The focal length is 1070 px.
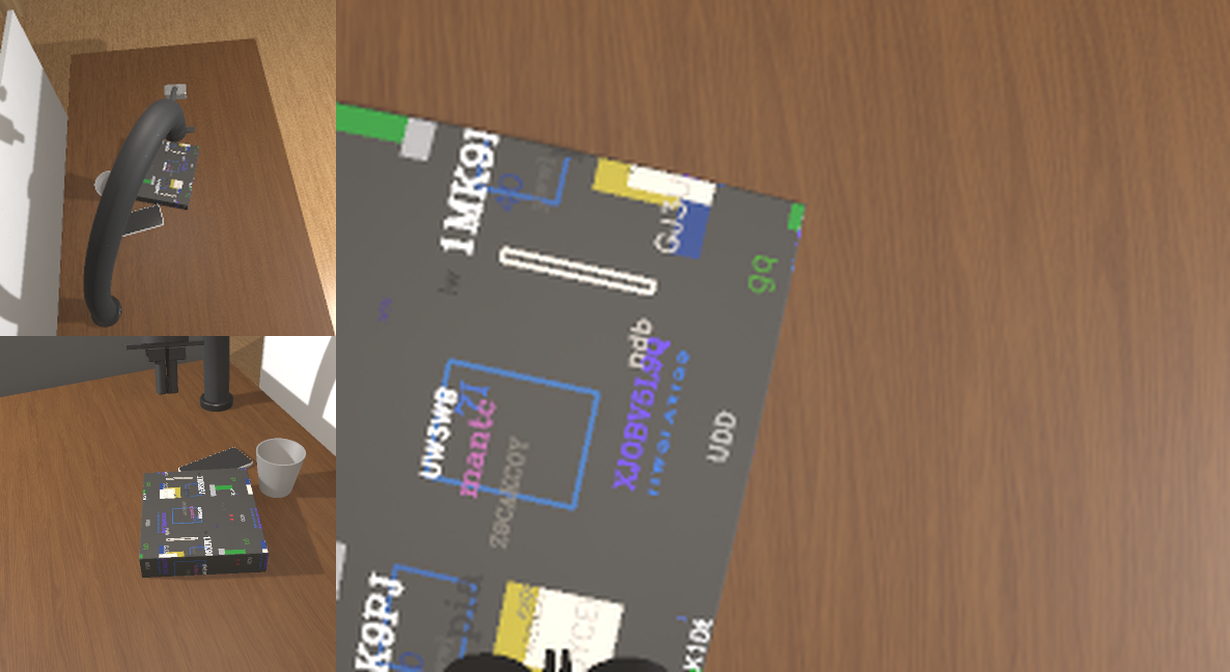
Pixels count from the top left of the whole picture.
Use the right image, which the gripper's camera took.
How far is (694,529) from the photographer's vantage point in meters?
0.351

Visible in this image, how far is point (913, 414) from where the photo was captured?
417mm

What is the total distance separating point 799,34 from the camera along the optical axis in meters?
0.409

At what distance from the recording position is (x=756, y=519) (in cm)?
40.4

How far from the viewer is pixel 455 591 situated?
0.335 meters

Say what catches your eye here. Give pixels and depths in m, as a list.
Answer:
- box (436, 424): 0.335 m

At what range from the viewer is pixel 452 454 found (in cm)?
33.6
